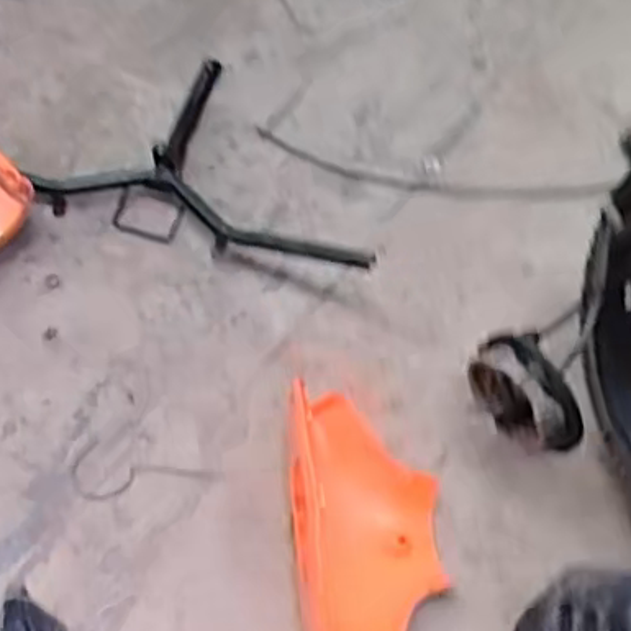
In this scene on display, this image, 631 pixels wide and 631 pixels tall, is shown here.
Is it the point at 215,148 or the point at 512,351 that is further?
the point at 215,148

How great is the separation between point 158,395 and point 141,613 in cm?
22.6

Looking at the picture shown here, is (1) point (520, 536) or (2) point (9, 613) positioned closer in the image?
(2) point (9, 613)

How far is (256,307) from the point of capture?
43.11 inches

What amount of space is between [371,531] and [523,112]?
0.67m

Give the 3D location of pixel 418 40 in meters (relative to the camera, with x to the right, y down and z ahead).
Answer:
(0.152, -0.407, 1.407)

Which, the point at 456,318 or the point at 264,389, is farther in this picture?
the point at 456,318

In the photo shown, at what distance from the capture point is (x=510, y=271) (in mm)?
1238

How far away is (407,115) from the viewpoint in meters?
1.28

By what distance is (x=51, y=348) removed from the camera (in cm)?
101.8

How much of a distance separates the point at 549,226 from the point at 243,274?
40.0 centimetres

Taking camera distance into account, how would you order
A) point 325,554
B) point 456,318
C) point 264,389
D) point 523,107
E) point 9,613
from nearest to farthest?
point 9,613, point 325,554, point 264,389, point 456,318, point 523,107

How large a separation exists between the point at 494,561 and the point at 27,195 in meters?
0.63

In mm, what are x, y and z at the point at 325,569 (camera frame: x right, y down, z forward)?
(9, 235, 882)

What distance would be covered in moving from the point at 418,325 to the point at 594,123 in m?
0.41

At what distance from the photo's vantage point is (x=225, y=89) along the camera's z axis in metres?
1.25

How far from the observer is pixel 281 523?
3.106 feet

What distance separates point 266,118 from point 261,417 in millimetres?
452

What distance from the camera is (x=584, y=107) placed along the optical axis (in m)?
1.29

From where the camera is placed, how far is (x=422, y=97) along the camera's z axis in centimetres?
133.5

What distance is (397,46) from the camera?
53.71 inches

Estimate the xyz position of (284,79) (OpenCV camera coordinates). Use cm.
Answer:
(-4.2, -31.9, 127.4)

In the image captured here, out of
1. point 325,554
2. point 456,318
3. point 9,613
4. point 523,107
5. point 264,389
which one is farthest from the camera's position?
point 523,107
